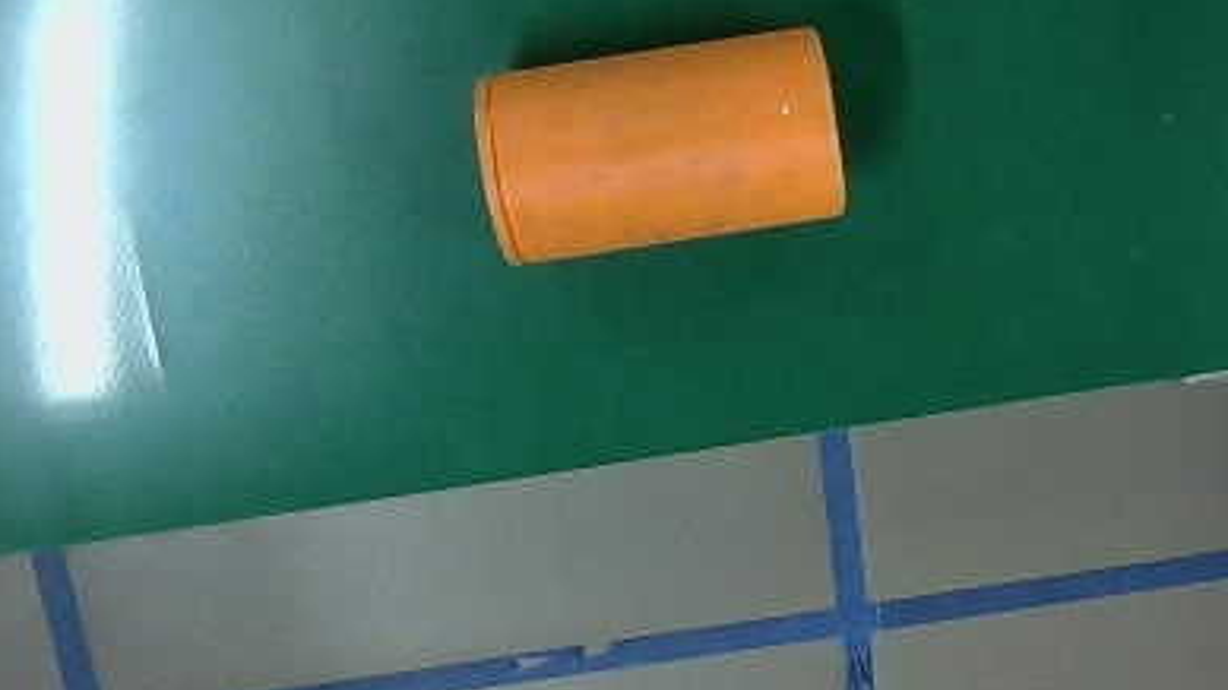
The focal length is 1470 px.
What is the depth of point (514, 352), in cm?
37.6
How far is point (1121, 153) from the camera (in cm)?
37.4
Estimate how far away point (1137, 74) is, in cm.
37.1
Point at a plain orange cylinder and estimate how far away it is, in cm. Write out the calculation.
Location: (688, 144)
Endpoints: (482, 174), (832, 120)
Span in pixels = √((832 - 482)² + (174 - 120)²) = 354 px
Real span ≈ 7.9 cm
Distance from the camera = focal length · real span / span in pixels = 1470 · 7.9 / 354 = 32.8 cm
